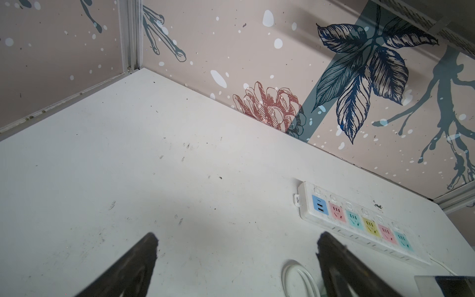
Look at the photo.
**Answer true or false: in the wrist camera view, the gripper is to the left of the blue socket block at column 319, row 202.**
true

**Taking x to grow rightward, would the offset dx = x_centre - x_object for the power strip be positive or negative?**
negative

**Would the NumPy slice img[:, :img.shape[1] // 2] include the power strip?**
no

